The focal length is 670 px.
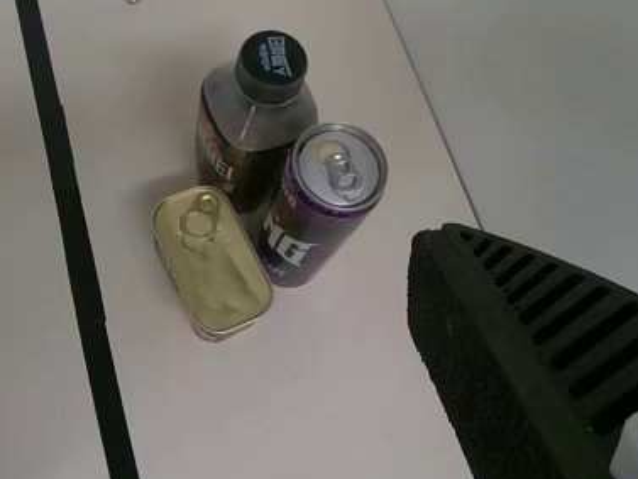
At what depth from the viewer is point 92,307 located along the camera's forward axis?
457mm

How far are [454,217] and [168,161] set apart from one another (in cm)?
23.3

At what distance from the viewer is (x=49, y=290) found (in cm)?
45.3

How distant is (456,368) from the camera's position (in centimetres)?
9.8

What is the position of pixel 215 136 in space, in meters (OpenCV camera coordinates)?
(-0.065, -0.064, 0.408)

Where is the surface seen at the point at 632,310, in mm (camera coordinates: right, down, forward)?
(39, 9, 90)

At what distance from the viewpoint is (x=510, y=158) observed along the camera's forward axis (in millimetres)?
510

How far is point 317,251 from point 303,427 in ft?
0.427

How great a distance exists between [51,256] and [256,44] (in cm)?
21.9

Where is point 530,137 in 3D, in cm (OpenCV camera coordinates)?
(14.6, -7.2, 48.5)

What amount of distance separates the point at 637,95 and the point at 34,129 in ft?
1.344

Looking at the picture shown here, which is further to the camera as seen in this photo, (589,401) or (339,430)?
(339,430)

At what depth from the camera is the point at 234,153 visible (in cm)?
40.8

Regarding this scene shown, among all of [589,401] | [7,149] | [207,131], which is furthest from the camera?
[7,149]

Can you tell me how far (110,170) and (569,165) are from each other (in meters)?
0.325

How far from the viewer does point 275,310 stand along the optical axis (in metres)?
0.490

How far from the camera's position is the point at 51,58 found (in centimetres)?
51.3

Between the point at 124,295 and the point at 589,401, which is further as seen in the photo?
the point at 124,295

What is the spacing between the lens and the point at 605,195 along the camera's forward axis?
437 millimetres

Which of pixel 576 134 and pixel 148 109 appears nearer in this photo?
pixel 576 134

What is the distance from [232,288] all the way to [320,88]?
0.690ft

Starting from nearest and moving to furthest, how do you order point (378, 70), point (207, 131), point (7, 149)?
point (207, 131), point (7, 149), point (378, 70)

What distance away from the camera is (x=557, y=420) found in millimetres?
75
